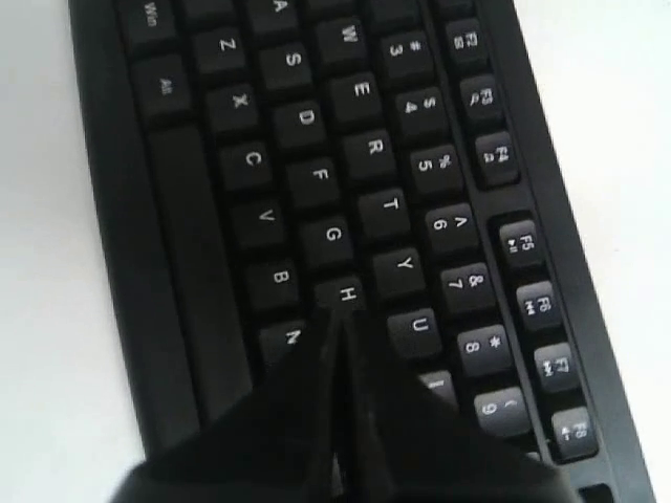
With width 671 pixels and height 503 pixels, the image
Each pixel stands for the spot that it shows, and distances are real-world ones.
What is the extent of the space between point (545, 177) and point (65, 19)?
16.8 cm

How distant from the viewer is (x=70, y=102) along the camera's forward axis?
0.176 metres

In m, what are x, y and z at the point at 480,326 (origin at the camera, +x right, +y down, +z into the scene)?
(0.044, 0.029, 0.155)

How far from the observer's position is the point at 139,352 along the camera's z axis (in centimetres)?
15.7

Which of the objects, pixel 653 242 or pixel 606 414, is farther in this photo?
pixel 653 242

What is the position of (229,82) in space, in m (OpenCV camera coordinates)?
(-0.033, -0.046, 0.162)

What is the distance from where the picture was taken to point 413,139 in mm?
160

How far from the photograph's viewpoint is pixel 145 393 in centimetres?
15.7

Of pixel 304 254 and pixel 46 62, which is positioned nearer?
pixel 304 254

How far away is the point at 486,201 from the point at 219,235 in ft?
0.272

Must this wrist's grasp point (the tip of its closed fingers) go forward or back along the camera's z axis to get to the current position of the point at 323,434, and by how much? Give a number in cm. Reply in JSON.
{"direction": "back", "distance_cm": 5.3}

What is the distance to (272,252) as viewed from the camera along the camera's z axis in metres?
0.157

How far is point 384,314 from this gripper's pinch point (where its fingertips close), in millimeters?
38

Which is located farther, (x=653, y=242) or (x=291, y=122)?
(x=653, y=242)

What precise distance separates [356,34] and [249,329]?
97mm

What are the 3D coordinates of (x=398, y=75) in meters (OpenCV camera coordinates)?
(0.020, -0.048, 0.160)

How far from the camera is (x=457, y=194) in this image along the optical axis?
161 mm

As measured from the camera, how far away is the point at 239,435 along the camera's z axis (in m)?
0.066

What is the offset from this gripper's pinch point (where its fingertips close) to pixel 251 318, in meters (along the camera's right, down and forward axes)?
(-0.027, -0.007, 0.035)

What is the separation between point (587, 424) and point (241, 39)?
155 millimetres

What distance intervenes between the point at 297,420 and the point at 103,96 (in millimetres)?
134

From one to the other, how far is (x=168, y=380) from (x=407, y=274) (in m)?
0.078

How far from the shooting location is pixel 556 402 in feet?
0.499

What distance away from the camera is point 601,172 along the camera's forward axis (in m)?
0.181

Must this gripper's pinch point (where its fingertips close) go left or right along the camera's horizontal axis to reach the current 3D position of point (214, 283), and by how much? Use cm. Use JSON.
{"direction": "left", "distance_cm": 3.8}
